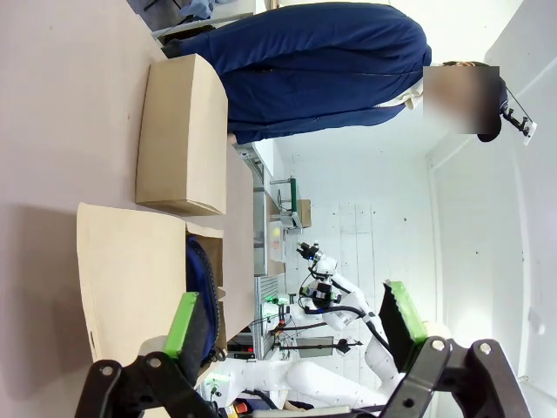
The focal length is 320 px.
camera depth of the blue case seen at column 201, row 277	0.48 m
the spot at pixel column 115, row 165 camera range	0.39 m
depth margin the spot at pixel column 359, row 273 over the spot at pixel column 179, row 211	3.07 m
